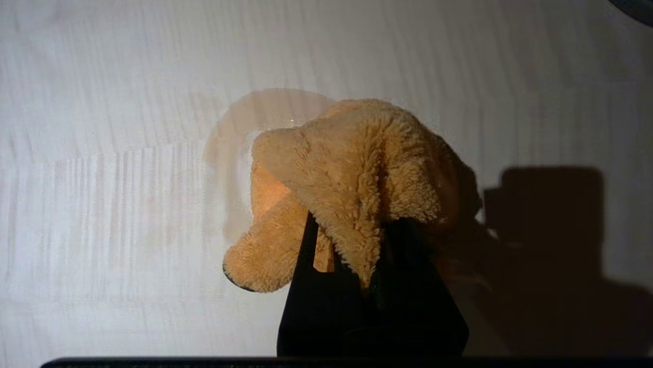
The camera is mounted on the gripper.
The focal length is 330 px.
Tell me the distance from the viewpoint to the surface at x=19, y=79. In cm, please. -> 33 cm, roughly.
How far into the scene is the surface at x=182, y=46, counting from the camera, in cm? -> I'd say 28 cm.
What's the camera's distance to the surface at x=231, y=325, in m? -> About 0.26 m.
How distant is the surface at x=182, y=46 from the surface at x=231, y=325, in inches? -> About 9 in apart.
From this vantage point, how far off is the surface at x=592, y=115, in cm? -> It's 20 cm away.
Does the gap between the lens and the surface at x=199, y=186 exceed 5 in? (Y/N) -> Y
